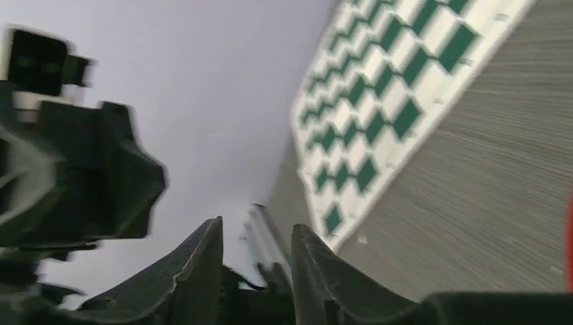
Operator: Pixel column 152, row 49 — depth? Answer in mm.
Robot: It's about 662 mm away.
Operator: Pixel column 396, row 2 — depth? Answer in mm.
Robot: It's about 444 mm away.
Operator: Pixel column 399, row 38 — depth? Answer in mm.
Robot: It's about 421 mm away.
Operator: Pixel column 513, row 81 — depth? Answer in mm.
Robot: It's about 278 mm away.
